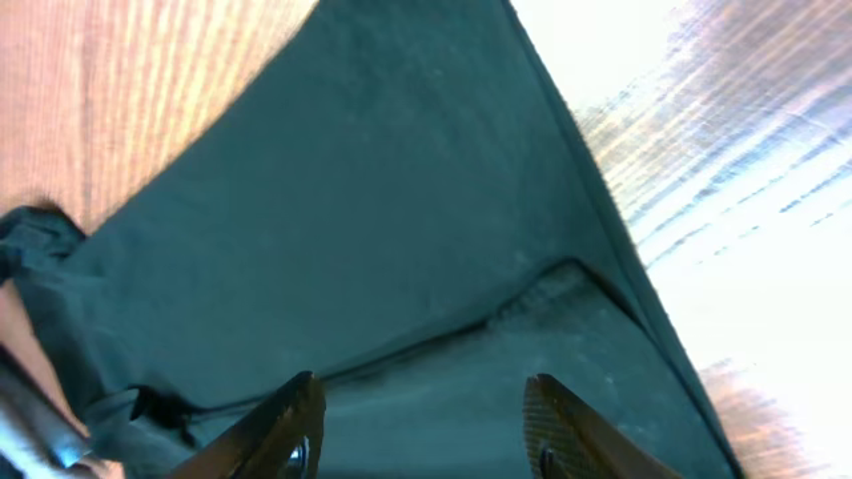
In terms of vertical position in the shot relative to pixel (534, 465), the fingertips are further up.
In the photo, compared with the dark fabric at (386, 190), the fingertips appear lower.
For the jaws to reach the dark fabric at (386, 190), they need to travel 0.019 metres left, 0.002 metres up and 0.136 metres forward.
